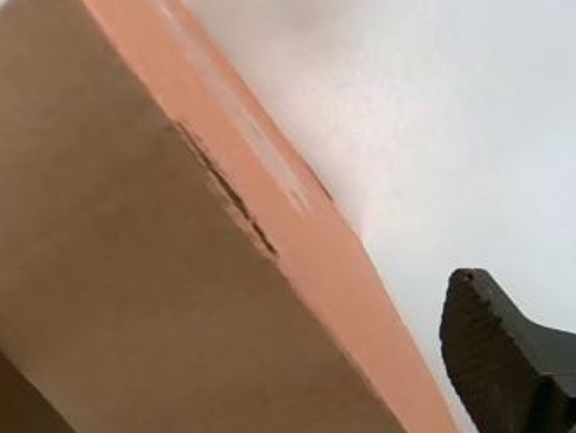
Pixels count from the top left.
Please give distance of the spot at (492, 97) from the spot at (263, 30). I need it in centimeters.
11 centimeters
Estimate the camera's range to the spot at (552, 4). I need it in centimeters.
35 centimeters
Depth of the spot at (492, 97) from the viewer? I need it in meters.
0.36 meters
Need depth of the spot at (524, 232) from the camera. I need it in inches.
16 inches
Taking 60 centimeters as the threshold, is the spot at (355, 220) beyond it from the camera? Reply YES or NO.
NO
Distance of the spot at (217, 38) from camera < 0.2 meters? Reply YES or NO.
NO
